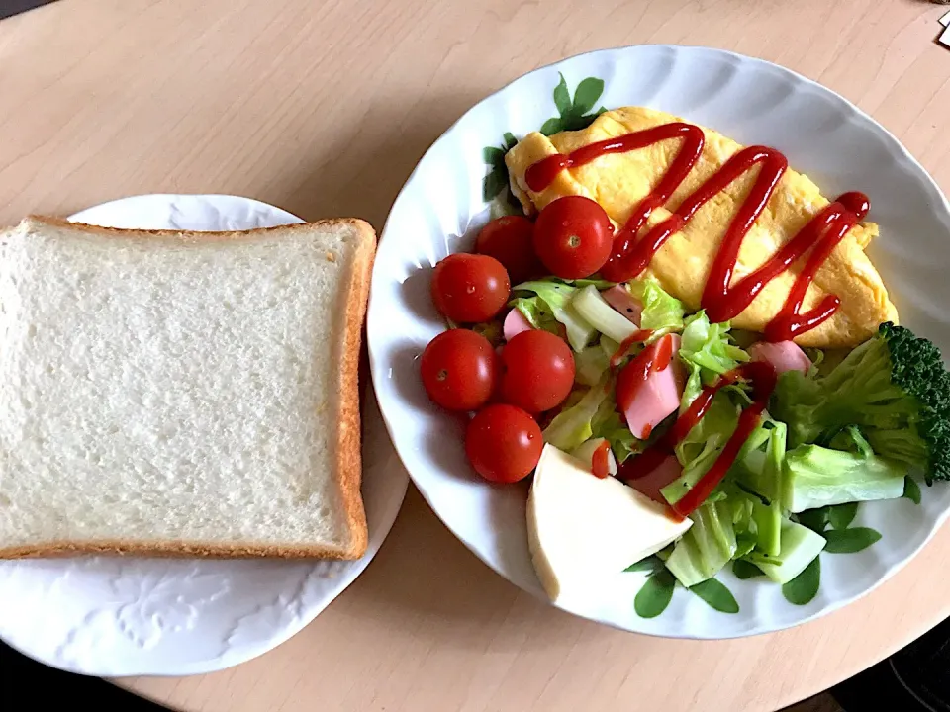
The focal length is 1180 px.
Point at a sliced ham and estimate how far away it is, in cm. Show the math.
Pixel: (650, 393)
Endpoints: (630, 431), (679, 337)
Apparent span = √((679 − 630)² + (431 − 337)²) = 106 px
Physical span ≈ 3.7 cm
Depth = focal length × physical span / apparent span = 1180 × 3.7 / 106 = 41.2 cm
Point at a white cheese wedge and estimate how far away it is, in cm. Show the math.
Pixel: (589, 526)
Endpoints: (527, 510), (676, 538)
Apparent span = √((676 − 527)² + (538 − 510)²) = 152 px
Physical span ≈ 5.0 cm
Depth = focal length × physical span / apparent span = 1180 × 5.0 / 152 = 38.8 cm
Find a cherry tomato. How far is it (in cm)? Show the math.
Pixel: (503, 443)
Endpoints: (484, 407), (522, 478)
Apparent span = √((522 − 484)² + (478 − 407)²) = 81 px
Physical span ≈ 2.6 cm
Depth = focal length × physical span / apparent span = 1180 × 2.6 / 81 = 37.9 cm
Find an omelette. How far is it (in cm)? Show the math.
Pixel: (712, 222)
Endpoints: (531, 133), (897, 314)
Apparent span = √((897 − 531)² + (314 − 133)²) = 408 px
Physical span ≈ 14.9 cm
Depth = focal length × physical span / apparent span = 1180 × 14.9 / 408 = 43.1 cm
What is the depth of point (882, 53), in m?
0.483
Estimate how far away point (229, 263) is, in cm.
43.1
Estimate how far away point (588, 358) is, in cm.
42.4
